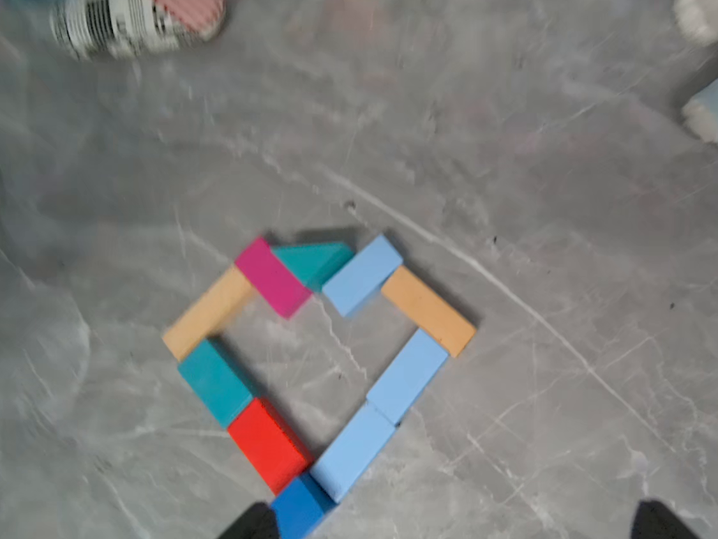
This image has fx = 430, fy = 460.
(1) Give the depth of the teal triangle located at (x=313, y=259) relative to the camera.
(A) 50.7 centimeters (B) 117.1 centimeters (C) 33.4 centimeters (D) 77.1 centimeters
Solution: (C) 33.4 centimeters
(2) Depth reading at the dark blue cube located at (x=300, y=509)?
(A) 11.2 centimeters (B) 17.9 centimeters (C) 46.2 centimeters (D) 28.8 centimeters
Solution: (D) 28.8 centimeters
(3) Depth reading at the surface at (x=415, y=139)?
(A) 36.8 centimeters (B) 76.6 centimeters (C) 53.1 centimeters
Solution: (A) 36.8 centimeters
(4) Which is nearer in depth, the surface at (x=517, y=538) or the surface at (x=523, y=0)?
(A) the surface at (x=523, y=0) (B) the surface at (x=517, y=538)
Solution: (B) the surface at (x=517, y=538)
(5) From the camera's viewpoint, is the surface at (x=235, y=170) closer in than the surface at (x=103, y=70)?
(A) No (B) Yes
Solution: (B) Yes
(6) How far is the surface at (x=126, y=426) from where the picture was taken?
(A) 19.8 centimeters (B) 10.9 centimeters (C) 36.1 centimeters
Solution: (C) 36.1 centimeters
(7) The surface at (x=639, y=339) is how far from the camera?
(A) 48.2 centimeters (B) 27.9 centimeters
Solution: (B) 27.9 centimeters
